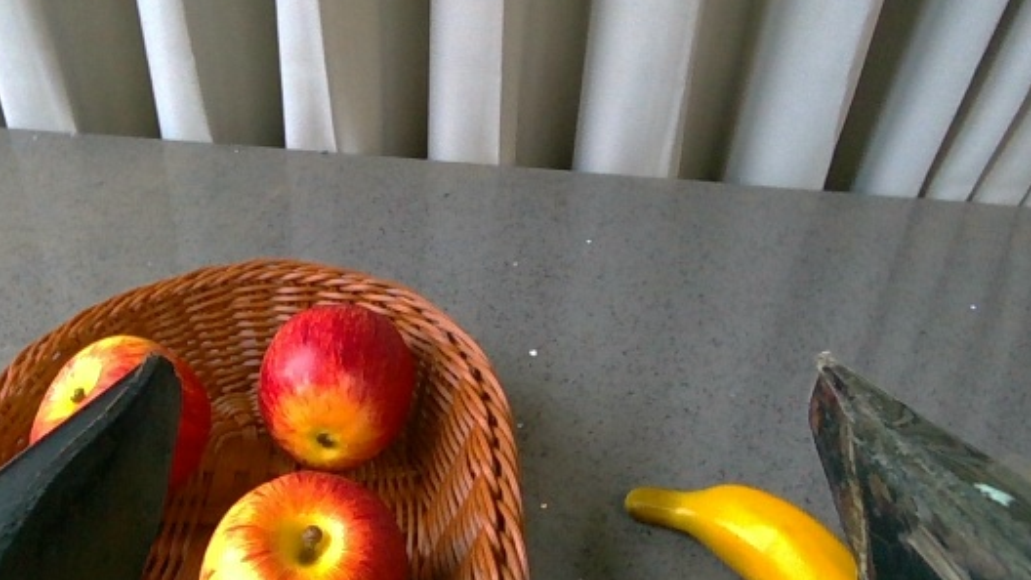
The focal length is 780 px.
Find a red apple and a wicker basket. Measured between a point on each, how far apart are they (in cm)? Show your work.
Red apple: pixel (303, 569), depth ≈ 25.4 cm
Wicker basket: pixel (446, 477), depth ≈ 34.2 cm
Difference across the image ≈ 5.0 cm
Depth difference = 34.2 − 25.4 = 8.8 cm
Straight-line distance = √(difference across the image² + depth difference²) = √(5.0² + 8.8²) = 10.1 cm
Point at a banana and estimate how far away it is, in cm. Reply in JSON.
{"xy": [766, 539], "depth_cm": 33.0}
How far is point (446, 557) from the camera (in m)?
0.311
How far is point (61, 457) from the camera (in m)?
0.077
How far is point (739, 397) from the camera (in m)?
0.443
